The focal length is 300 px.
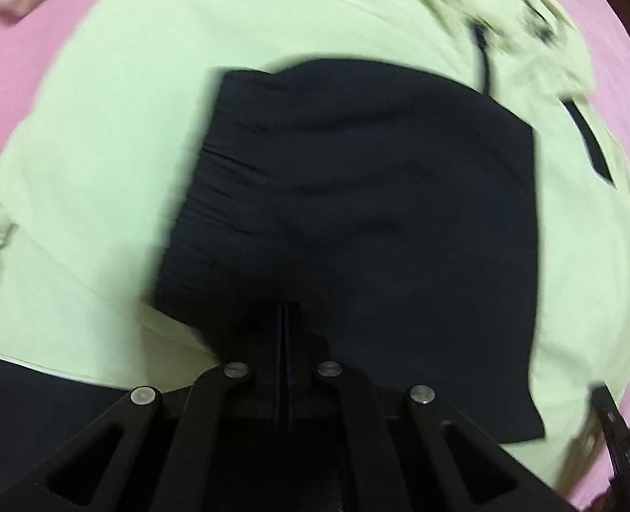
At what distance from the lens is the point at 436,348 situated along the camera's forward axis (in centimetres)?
14.1

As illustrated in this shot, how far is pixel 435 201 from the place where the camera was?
0.461 feet

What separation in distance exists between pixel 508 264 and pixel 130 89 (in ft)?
0.739

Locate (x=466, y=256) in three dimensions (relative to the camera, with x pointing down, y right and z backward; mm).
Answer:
(1, 80, -146)

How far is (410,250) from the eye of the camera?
13.7 centimetres

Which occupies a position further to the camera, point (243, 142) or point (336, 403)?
point (243, 142)

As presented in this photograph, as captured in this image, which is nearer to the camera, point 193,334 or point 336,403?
point 336,403

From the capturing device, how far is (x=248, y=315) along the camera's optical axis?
12.1cm

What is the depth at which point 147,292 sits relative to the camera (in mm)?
113

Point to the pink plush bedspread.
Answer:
(5, 65)

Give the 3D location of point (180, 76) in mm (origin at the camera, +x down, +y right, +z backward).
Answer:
(-85, -62, -114)

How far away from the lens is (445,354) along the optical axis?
0.143 metres

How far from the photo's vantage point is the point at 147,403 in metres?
0.061

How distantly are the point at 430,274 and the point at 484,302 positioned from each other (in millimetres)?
44

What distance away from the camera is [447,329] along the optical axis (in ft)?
0.469

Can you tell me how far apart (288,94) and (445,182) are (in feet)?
0.295

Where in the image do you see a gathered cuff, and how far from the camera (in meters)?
(208,195), 0.120 meters

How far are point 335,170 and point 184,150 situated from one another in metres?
0.067

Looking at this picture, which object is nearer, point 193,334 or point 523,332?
point 193,334
